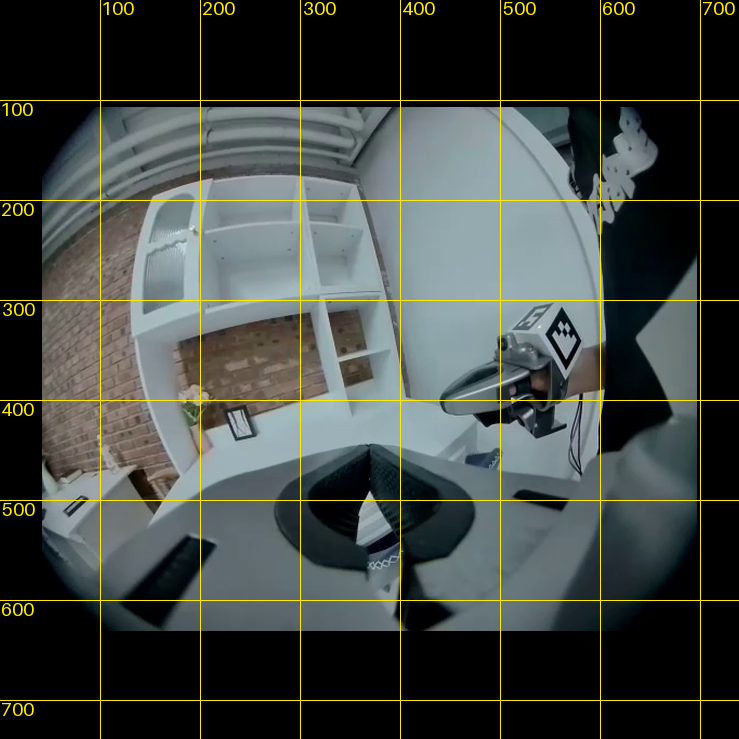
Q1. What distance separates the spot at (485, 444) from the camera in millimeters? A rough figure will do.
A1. 740 millimeters

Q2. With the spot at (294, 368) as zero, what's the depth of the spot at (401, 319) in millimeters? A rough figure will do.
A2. 272 millimeters

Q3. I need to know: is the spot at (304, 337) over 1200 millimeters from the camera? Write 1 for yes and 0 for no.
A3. 0

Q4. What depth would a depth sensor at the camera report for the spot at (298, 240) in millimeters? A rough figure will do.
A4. 590 millimeters

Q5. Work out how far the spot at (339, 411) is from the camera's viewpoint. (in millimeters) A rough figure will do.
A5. 708 millimeters

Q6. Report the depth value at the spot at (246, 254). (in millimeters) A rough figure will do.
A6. 549 millimeters

